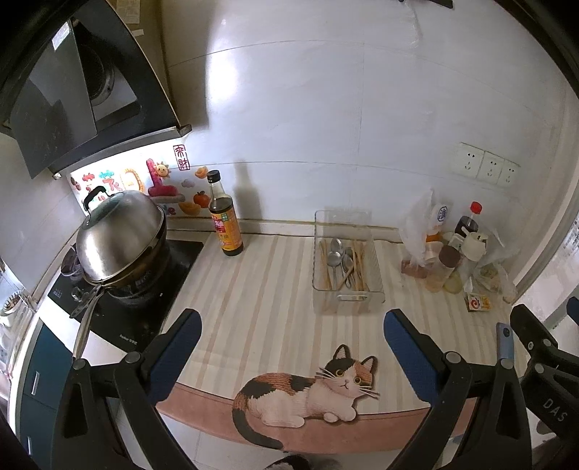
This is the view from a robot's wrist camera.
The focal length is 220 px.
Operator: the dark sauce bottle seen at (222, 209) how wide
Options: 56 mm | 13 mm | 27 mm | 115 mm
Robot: 56 mm
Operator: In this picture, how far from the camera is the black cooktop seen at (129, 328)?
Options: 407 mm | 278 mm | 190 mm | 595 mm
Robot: 407 mm
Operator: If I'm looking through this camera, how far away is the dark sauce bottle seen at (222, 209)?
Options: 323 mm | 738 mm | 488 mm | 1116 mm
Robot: 488 mm
